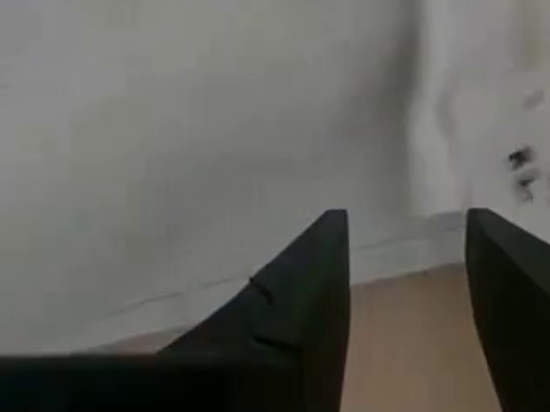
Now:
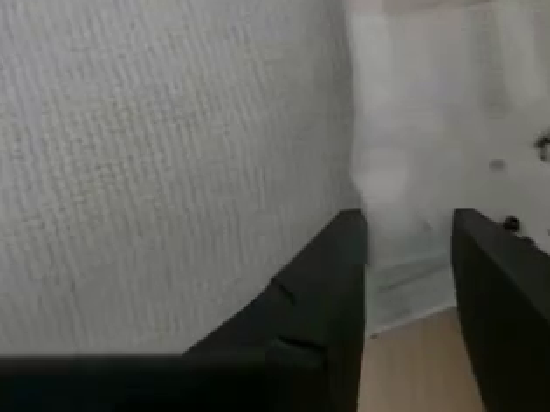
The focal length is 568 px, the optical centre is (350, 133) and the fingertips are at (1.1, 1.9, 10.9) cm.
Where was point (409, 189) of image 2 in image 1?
[452, 149]
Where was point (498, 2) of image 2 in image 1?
out of view
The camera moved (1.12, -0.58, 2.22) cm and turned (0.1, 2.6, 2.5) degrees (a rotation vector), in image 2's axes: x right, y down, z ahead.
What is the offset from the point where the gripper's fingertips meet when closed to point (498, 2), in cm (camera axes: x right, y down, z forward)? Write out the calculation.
Same point in image 1: out of view, so can't triangulate
Depth by eye ≈ 12.8 cm
Right of the camera = (x - centre x) · depth / focal length = (498 - 350) · 12.8 / 568 = 3.3 cm
Down from the camera = (y - centre y) · depth / focal length = (2 - 133) · 12.8 / 568 = -3.0 cm
Offset = (right, down, depth) - fingertips = (3.3, -3.0, 12.8) - (1.1, 1.9, 10.9) = (2.2, -4.9, 1.9) cm
Between the fingers? no
